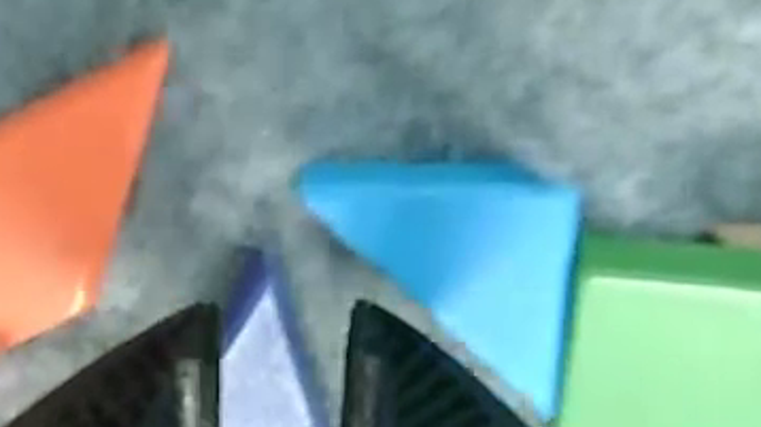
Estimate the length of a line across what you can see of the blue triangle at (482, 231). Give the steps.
True size ~ 2.1 cm
Opposite edges: (419, 303), (533, 174)
Size in the image = sqrt((533 - 419)**2 + (303 - 174)**2) = 172 px
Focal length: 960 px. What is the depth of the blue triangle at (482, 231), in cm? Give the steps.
Distance = focal length * true size / size in the image = 960 * 2.1 / 172 = 11.7 cm
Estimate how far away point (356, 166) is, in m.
0.121
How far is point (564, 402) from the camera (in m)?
0.125
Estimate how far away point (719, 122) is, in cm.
12.2
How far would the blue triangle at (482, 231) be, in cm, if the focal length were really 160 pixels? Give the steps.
Distance = focal length * true size / size in the image = 160 * 2.1 / 172 = 2.0 cm
